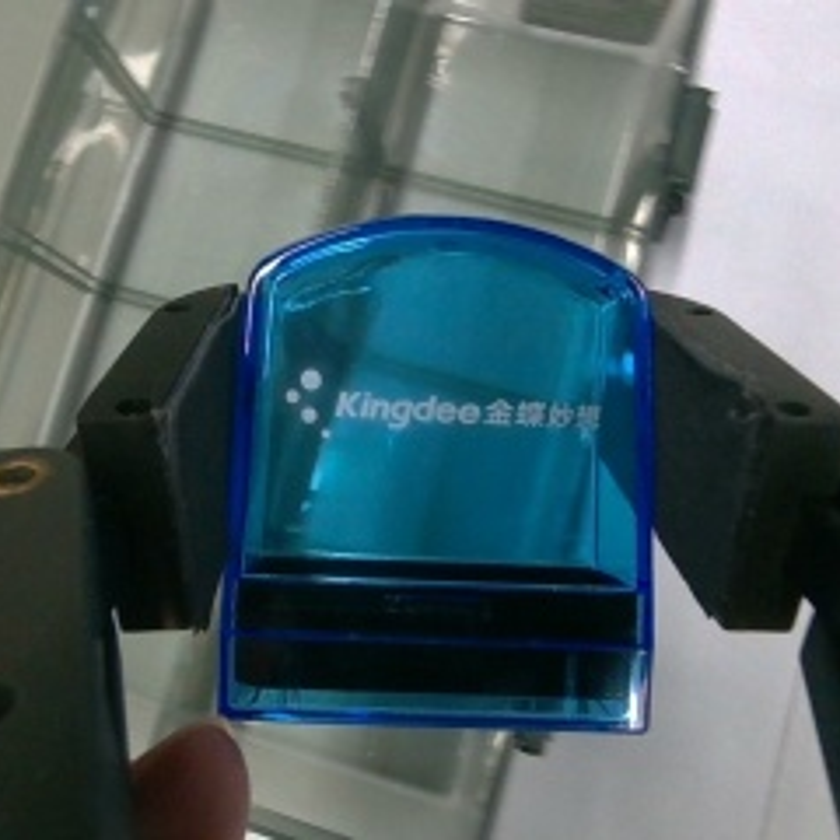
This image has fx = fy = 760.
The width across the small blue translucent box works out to 46 millimeters.
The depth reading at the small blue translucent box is 82 millimeters.
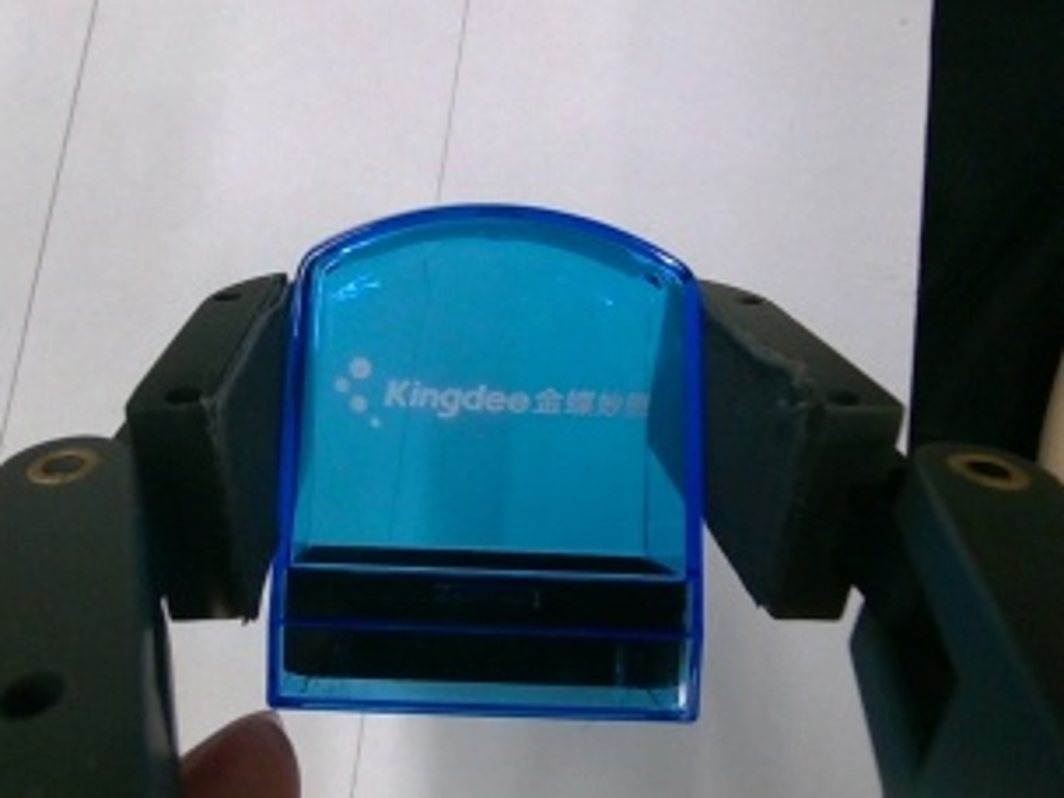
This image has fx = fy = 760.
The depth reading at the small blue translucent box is 82 millimeters.
